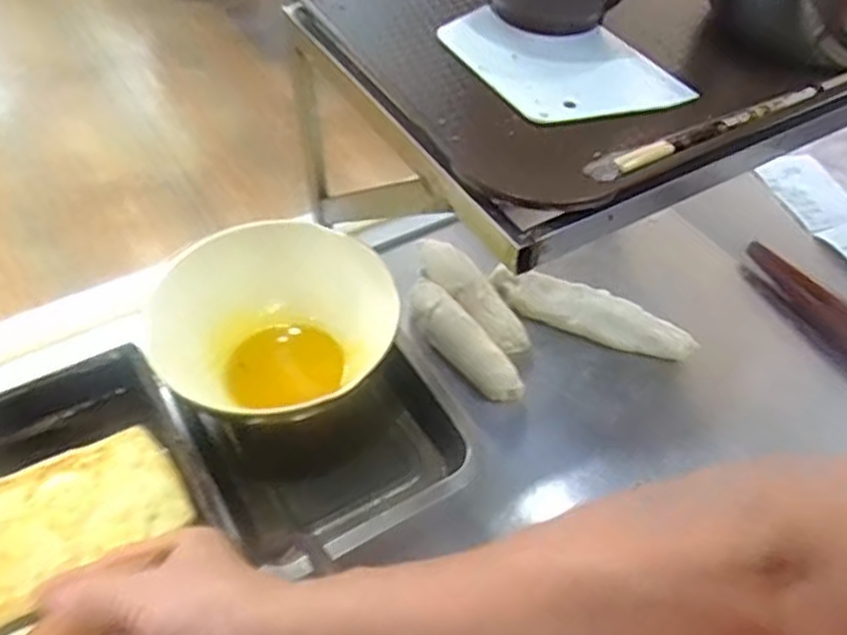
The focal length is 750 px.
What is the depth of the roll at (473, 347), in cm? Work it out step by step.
Endpoints: (409, 292), (521, 397)
True size ≈ 12.9 cm
Size in pixels = √((521 − 409)² + (397 − 292)²) = 154 px
Distance = focal length × true size ÷ size in pixels = 750 × 12.9 ÷ 154 = 62.8 cm
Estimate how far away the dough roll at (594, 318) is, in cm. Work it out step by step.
Endpoints: (490, 276), (695, 351)
True size ≈ 19.1 cm
Size in pixels = √((695 − 490)² + (351 − 276)²) = 218 px
Distance = focal length × true size ÷ size in pixels = 750 × 19.1 ÷ 218 = 65.7 cm
